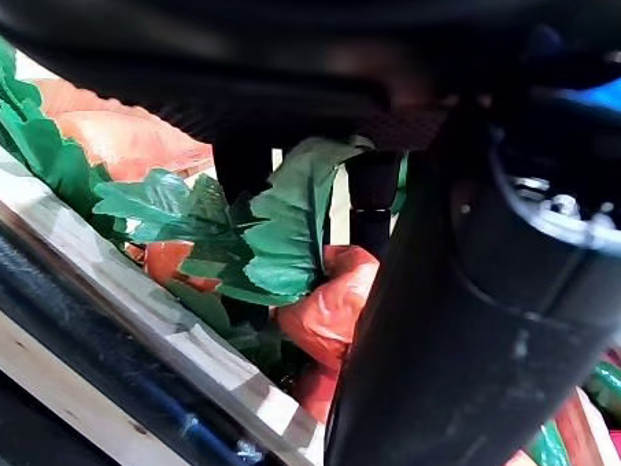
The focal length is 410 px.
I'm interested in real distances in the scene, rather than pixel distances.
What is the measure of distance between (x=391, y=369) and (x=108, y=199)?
0.315 ft

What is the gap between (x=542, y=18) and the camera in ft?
0.15

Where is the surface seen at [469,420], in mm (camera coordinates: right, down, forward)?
(26, 31, 65)

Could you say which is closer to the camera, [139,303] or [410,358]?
[410,358]

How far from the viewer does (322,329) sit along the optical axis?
108mm

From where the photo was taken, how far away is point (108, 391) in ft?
0.37

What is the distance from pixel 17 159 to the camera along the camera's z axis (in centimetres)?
12.5

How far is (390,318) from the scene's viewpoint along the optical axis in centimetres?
6.7

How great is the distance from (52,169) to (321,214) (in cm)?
8.0

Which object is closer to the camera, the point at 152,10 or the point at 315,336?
the point at 152,10

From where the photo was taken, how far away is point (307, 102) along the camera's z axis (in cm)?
6.3

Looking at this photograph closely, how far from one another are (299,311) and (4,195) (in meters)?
0.08

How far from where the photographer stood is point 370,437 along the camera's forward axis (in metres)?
0.08

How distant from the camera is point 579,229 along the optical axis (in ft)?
0.15

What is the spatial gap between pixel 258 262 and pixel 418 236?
56 millimetres

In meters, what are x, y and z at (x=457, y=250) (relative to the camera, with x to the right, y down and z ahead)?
(0.019, 0.002, 0.053)

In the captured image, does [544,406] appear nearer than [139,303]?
Yes

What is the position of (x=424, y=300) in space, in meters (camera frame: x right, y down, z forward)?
(0.017, 0.010, 0.059)

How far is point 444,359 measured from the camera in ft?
0.20

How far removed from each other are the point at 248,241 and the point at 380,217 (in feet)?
0.17

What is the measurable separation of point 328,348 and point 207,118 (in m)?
0.07
